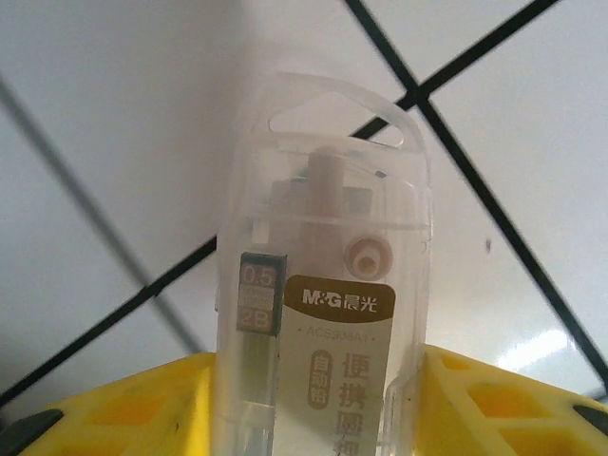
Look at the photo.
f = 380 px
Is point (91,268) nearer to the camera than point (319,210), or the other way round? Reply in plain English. The nearer to the camera, of point (319,210) and point (91,268), is point (319,210).
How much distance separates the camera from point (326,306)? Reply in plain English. Seen from the camera, point (326,306) lies at a depth of 7.5 cm.
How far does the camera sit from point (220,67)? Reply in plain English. Seen from the camera, point (220,67) lies at a depth of 10.5 cm.
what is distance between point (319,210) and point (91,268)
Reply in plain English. The distance of point (319,210) from point (91,268) is about 8.8 cm.
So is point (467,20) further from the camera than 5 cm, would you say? Yes
